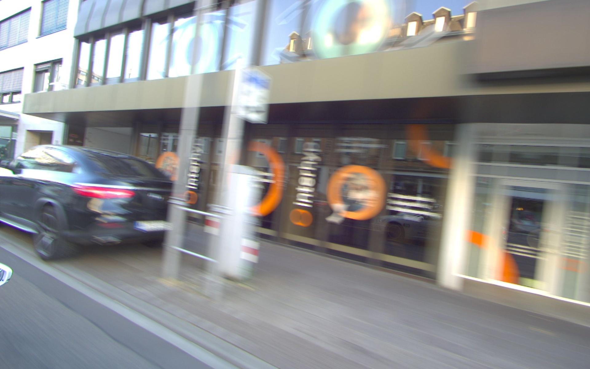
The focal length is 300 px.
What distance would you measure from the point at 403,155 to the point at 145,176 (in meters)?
7.16

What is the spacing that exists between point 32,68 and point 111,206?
56.4 ft

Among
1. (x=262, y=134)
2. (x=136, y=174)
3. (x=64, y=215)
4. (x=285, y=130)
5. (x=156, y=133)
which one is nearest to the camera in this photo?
(x=64, y=215)

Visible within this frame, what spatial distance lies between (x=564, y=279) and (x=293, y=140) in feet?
20.6

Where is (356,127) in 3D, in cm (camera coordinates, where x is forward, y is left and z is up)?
(690, -138, 142)

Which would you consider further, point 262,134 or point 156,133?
point 156,133

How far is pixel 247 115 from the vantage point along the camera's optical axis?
4674 mm

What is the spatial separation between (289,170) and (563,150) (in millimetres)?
5841

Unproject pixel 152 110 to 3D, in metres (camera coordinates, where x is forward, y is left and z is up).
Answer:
(8.00, 3.79, 2.09)

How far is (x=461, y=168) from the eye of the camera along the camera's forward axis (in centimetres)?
560

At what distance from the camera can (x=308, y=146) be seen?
7.30 m

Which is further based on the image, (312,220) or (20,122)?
(20,122)

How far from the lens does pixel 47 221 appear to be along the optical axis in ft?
15.0

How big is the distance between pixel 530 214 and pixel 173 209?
14485 millimetres

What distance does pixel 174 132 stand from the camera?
423 inches

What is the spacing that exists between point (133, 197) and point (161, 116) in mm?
4854

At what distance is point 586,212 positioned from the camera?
5.78 meters

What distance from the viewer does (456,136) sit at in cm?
559

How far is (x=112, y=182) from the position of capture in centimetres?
433

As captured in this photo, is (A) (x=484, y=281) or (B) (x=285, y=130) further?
(B) (x=285, y=130)

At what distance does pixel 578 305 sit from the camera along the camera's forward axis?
5.67m

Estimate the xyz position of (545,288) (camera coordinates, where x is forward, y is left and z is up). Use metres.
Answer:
(6.03, -4.96, -1.84)

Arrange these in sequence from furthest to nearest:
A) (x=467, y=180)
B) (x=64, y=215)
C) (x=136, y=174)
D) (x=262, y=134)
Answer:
(x=262, y=134) → (x=467, y=180) → (x=136, y=174) → (x=64, y=215)
